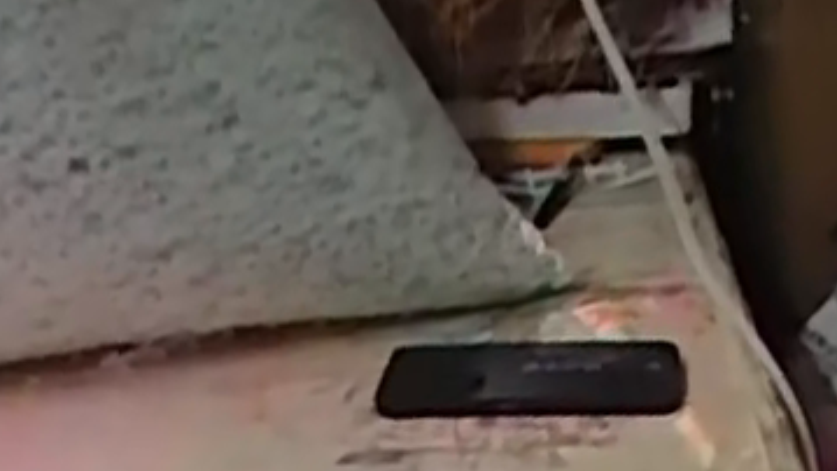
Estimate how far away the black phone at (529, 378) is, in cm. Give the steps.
Edge pixels: (380, 380), (687, 377)
True size across the line of sight ≈ 16.8 cm
Apparent size = √((687 - 380)² + (380 - 377)²) = 307 px
Focal length ≈ 1590 px
Depth = focal length × true size / apparent size = 1590 × 16.8 / 307 = 87.0 cm
